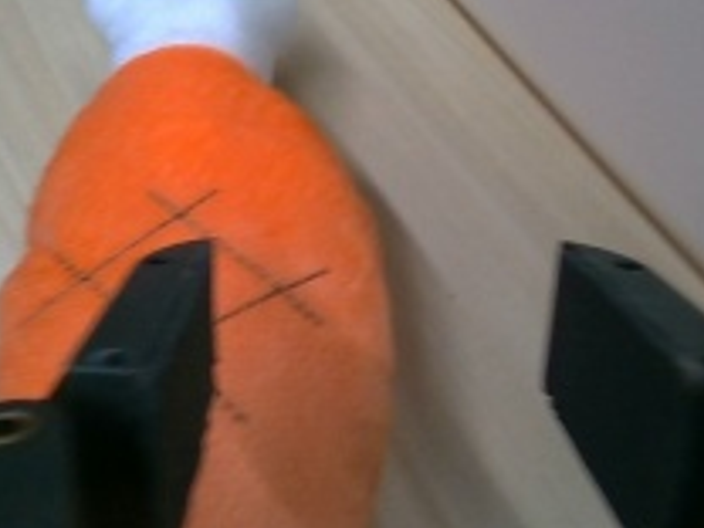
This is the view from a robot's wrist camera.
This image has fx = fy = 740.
true distance the surface at (x=563, y=62) to the toy at pixel (x=289, y=380):
119 mm.
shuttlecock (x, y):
Shuttlecock not found.
